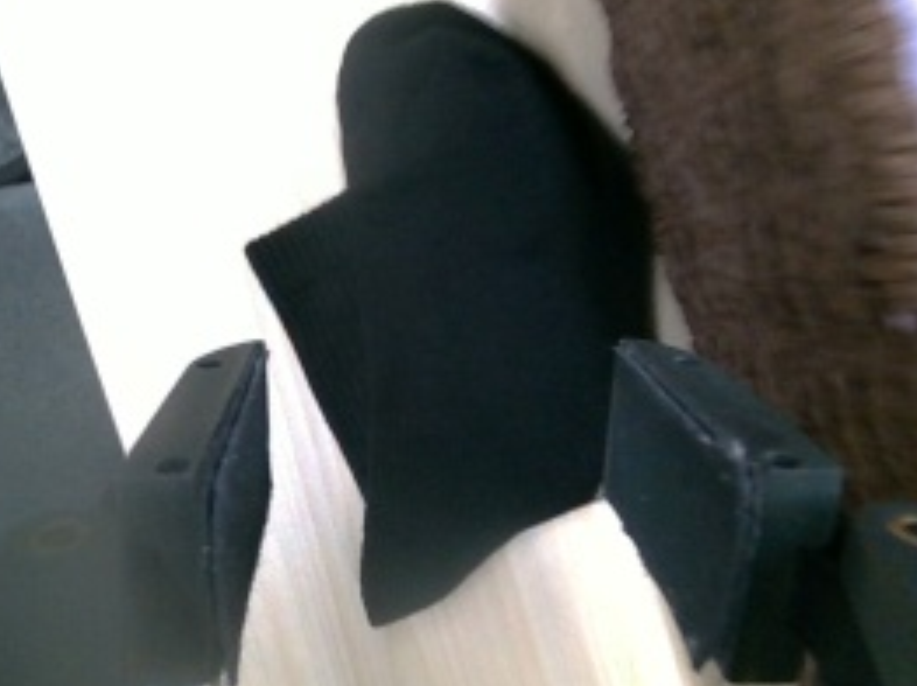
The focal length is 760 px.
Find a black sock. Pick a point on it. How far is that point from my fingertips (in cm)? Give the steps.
Where the fingertips would meet: pixel (432, 411), depth ≈ 11.2 cm
Black sock: pixel (453, 285), depth ≈ 21.5 cm
Ahead = object depth - fingertip depth = 21.5 - 11.2 = 10.3 cm
Right of the fingertips ≈ 1.4 cm
Down from the fingertips ≈ -2.8 cm
Straight-line distance = √(ahead² + right² + down²) = √(10.3² + 1.4² + (-2.8)²) = 10.8 cm
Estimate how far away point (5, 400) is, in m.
0.342
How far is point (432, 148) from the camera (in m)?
0.210
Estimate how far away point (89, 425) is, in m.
0.347
